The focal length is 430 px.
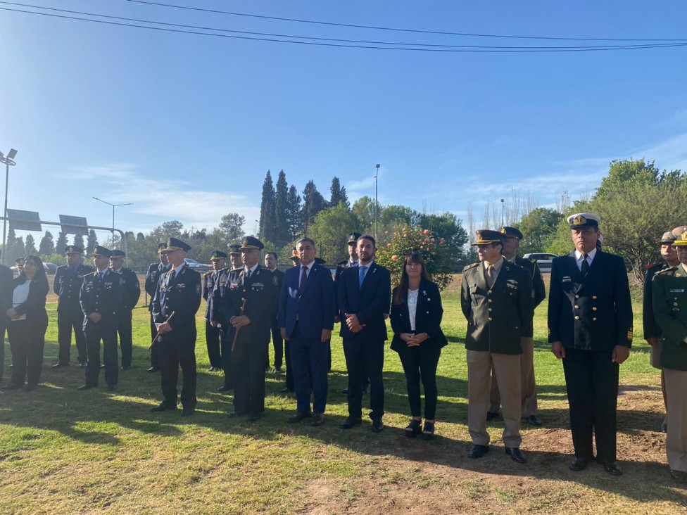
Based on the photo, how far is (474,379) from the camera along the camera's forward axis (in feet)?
14.4

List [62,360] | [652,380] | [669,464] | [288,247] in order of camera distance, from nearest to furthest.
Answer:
[669,464] < [652,380] < [62,360] < [288,247]

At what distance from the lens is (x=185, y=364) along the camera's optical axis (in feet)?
19.3

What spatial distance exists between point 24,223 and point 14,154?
456 centimetres

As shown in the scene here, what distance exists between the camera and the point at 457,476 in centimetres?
378

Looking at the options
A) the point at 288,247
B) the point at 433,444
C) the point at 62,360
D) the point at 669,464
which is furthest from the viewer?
the point at 288,247

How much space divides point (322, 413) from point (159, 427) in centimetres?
196

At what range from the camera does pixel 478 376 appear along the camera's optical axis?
173 inches

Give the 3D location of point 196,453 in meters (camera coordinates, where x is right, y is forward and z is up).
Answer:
(-1.49, 4.37, -1.98)

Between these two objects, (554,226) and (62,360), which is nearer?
(62,360)

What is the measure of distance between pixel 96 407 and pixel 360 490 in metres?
4.39

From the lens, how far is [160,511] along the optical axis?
3.29 m

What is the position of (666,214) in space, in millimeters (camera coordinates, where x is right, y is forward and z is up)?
(20022, 26766, 2686)

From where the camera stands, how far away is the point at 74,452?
14.6 feet

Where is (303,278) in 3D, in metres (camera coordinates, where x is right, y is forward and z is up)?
(-0.51, 5.54, -0.28)

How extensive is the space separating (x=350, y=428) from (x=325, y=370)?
74 centimetres

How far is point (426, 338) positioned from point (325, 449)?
1.56 metres

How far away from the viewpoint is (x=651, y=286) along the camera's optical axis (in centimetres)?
411

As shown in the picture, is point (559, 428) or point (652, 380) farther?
point (652, 380)

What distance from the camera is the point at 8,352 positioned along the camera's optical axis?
1027 centimetres

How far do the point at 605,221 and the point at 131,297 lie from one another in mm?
29739

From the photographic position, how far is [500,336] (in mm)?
4188

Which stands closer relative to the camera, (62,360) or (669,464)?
(669,464)
